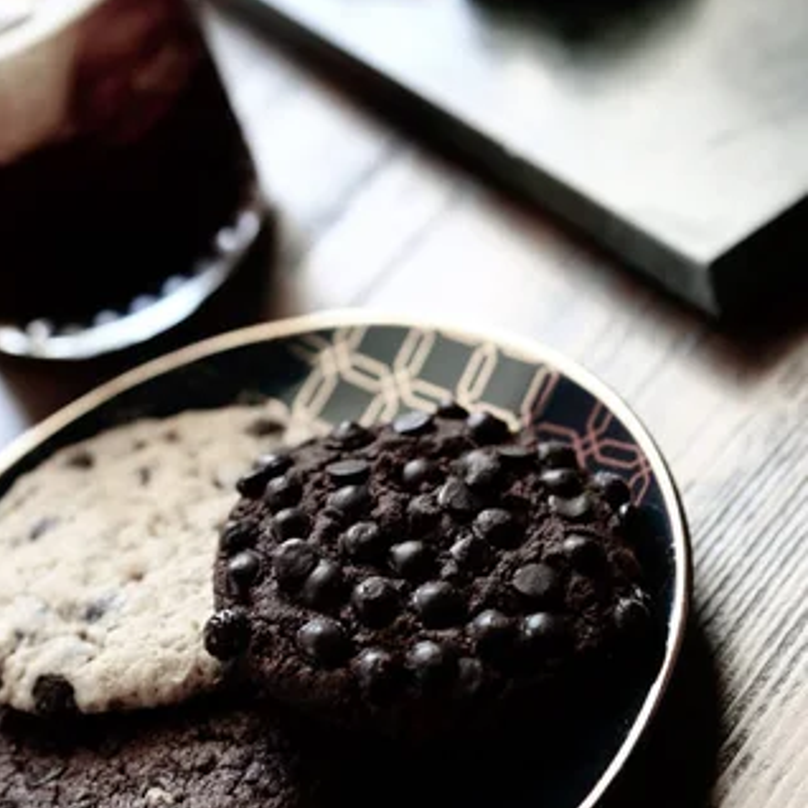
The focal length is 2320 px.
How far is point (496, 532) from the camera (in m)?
0.44
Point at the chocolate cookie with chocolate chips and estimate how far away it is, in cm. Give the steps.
Position in the image: (425, 572)
Endpoints: (217, 593), (633, 552)
Span in the image = √((633 − 217)² + (593 − 552)²) = 418 px
True span ≈ 7.9 cm
Distance from the camera = focal length × true span / span in the image = 2320 × 7.9 / 418 = 43.8 cm
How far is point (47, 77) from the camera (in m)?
0.53
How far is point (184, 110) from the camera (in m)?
0.57
